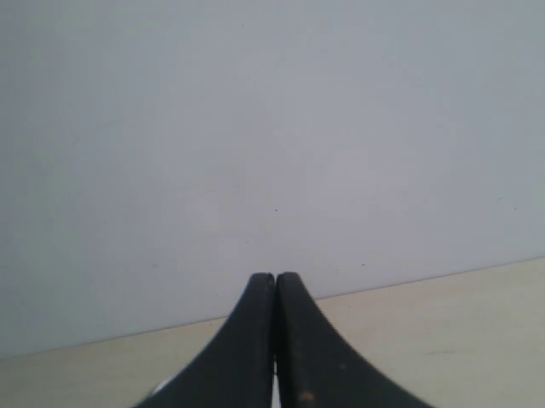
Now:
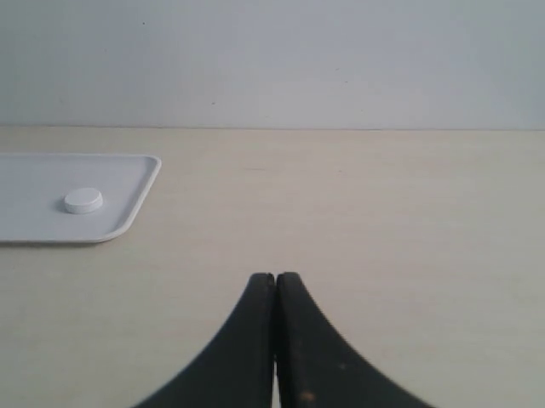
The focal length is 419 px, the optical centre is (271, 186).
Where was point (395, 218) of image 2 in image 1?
out of view
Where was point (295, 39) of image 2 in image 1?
[439, 186]
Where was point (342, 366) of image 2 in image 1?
on the gripper
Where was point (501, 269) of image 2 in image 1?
out of view
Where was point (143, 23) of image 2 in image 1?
[278, 212]
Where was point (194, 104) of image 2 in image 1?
[344, 272]
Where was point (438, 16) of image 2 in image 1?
out of view
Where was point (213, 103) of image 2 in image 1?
[364, 266]
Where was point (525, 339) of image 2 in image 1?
out of view
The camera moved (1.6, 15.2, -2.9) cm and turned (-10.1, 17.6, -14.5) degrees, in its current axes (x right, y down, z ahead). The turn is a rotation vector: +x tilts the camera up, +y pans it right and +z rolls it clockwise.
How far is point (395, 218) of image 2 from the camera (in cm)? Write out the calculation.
In image 1: out of view, so can't triangulate
Estimated depth ~ 47.0 cm
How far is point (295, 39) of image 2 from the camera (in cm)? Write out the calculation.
In image 1: (439, 186)
Lens distortion: small
Corrected for the turn = (439, 186) rotated by (10.1, -17.6, 14.5) degrees = (308, 138)
Parallax in y = 138 - 39 = 99 px
Pixels from centre = 138 - 186 = -48 px
Depth = (focal length * move down - pixels from centre * move ahead) / parallax = (419 * 15.2 - (-48) * (-2.9)) / 99 = (6368.8 - 139.2) / 99 = 6229.6 / 99 = 62.9 cm
